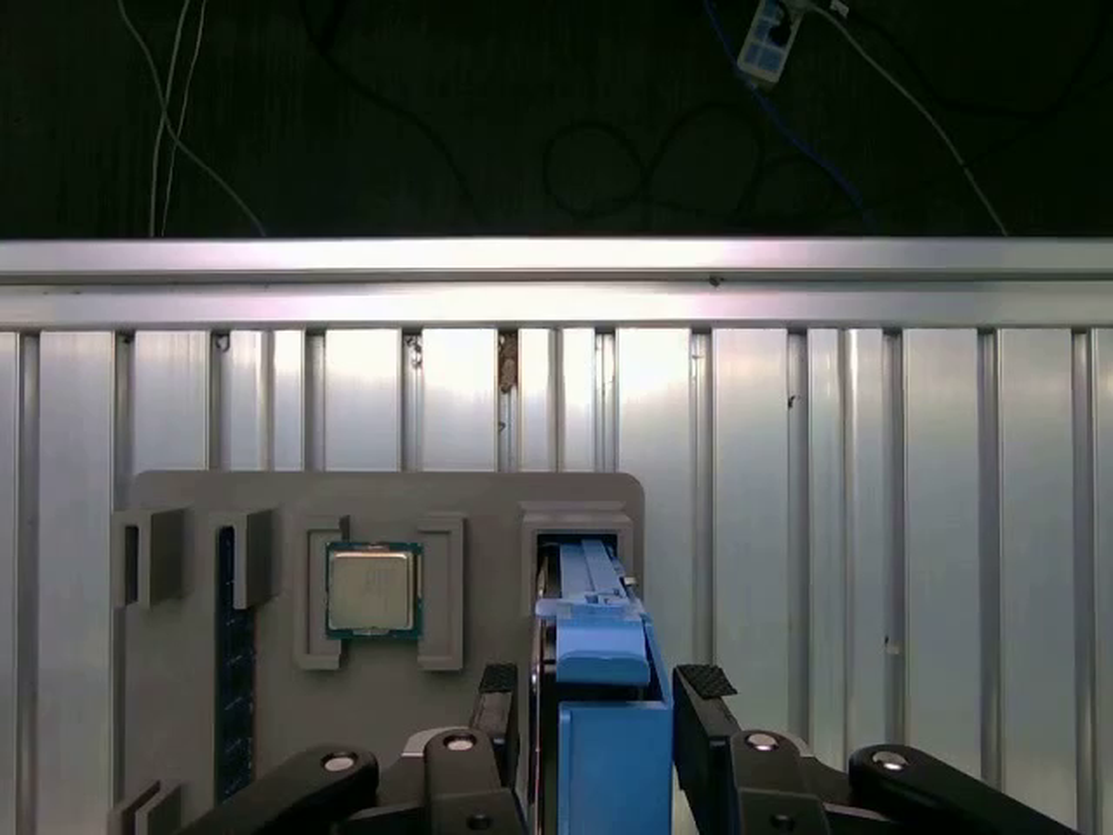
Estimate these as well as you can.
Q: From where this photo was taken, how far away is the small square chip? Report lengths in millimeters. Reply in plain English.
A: I'd estimate 261mm.
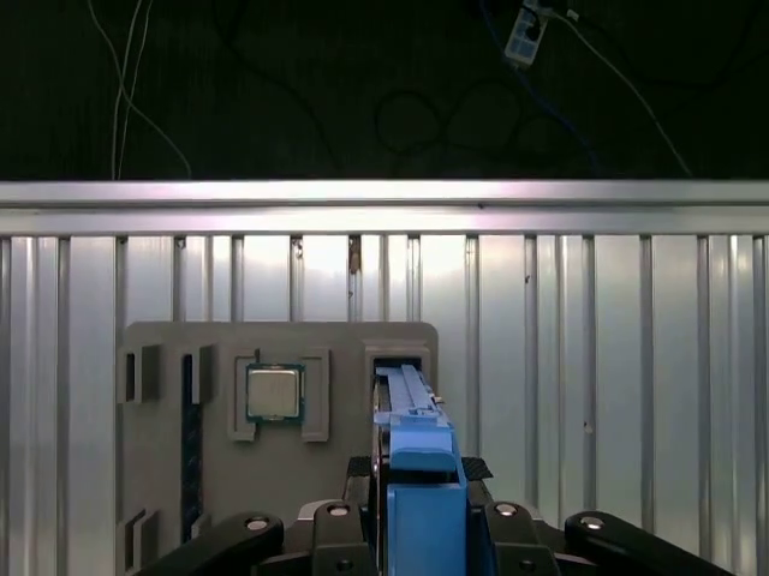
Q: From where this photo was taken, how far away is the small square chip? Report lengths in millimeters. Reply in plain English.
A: I'd estimate 301mm.
